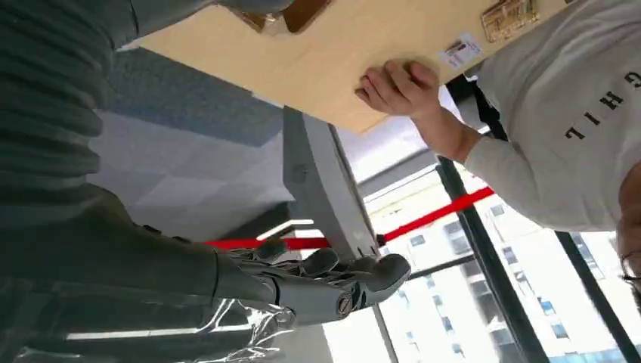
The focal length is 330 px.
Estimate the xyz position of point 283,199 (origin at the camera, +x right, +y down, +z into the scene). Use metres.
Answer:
(-0.393, 0.161, 3.454)

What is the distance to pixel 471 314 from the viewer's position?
3412mm

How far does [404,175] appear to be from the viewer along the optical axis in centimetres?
361.1

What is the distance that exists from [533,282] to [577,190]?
3.005 m

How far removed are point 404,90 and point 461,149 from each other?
306mm

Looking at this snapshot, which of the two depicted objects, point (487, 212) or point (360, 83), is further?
point (487, 212)

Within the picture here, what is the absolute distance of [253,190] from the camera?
2955 mm

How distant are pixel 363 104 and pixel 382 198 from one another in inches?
137.68

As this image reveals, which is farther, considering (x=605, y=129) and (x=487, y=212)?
(x=487, y=212)

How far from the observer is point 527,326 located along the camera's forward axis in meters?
2.950

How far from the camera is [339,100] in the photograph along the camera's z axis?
1.803 ft

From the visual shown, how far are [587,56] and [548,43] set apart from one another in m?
0.078

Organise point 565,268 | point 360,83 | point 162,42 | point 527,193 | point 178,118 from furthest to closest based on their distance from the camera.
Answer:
point 565,268, point 178,118, point 527,193, point 360,83, point 162,42

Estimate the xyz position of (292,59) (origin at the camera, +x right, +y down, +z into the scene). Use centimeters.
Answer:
(-3.7, -16.2, 42.4)

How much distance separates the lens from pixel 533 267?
3098 mm

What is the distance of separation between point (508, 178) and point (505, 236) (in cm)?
300.7

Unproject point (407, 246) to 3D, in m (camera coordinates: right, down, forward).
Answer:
(1.037, 0.751, 3.947)

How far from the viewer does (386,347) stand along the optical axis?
381.4 cm

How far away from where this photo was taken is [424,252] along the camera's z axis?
380.4 cm

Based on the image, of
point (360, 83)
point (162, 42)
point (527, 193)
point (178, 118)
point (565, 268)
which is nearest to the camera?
point (162, 42)

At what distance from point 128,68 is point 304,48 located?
47.18 inches

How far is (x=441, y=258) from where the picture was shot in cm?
367.3

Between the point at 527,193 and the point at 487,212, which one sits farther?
the point at 487,212
